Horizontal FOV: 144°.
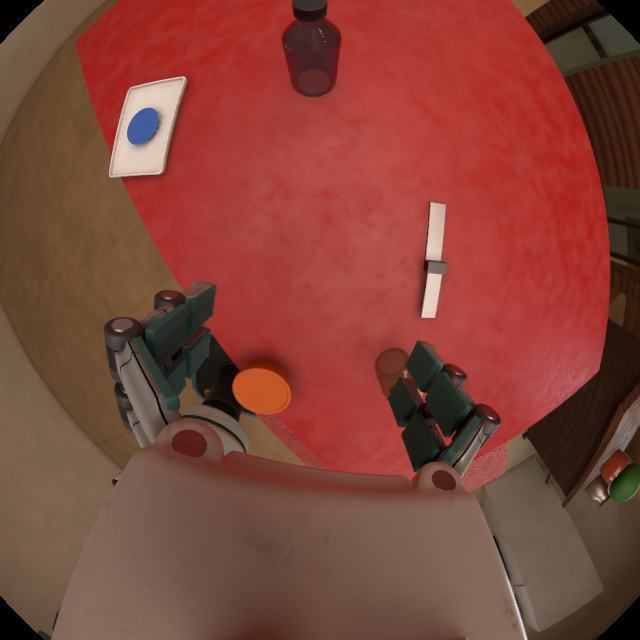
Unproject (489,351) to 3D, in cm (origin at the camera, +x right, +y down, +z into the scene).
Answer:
(34.8, 6.5, 44.1)

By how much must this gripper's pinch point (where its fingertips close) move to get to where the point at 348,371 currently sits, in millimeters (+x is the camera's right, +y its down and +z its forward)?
(57, 76, 305)

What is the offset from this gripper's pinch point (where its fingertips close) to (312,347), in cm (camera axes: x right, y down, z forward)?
(-0.7, 3.0, 28.5)

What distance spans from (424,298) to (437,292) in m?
0.024

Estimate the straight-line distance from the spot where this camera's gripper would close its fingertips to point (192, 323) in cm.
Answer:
6.8

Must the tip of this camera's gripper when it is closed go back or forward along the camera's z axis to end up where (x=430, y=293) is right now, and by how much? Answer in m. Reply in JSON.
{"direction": "forward", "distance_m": 0.227}

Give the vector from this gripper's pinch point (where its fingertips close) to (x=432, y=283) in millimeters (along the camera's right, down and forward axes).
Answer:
(181, -74, 221)

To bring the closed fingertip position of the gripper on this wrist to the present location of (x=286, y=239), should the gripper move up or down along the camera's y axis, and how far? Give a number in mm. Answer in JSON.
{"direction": "up", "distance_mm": 136}

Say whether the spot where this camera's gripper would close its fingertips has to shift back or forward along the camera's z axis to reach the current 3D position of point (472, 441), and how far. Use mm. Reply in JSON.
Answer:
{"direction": "back", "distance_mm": 78}

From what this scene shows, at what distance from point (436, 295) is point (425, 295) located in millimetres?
20

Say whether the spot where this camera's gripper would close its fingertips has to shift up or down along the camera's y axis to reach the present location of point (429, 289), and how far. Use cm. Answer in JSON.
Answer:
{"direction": "up", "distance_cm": 6.5}

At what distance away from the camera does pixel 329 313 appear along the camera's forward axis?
1.338ft

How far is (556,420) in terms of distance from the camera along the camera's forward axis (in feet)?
3.627

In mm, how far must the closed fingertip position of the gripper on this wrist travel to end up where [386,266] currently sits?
272

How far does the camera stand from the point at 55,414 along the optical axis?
152.4 centimetres

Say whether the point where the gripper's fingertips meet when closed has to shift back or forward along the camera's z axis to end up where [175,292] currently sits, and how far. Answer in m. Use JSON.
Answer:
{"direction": "back", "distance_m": 0.044}

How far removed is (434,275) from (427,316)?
2.71 inches

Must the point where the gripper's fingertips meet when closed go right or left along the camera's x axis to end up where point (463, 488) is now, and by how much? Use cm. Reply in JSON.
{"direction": "right", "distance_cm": 4.3}

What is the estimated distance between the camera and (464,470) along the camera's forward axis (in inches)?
2.46

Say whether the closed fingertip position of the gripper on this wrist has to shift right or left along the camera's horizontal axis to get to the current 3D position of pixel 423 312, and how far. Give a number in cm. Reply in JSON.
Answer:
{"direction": "right", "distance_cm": 17.3}
